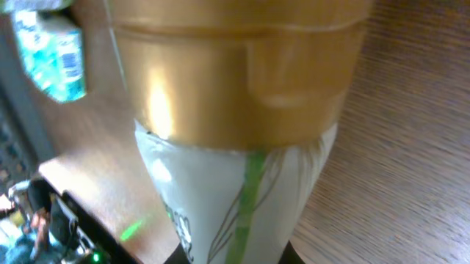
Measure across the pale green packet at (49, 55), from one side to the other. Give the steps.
True span ≈ 5.7 cm
Edge pixels: (21, 58), (82, 53)
Apparent span = √((82 - 21)² + (58 - 53)²) = 61 px
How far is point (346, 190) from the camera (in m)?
0.11
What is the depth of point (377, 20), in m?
0.08
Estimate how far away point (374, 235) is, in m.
0.11
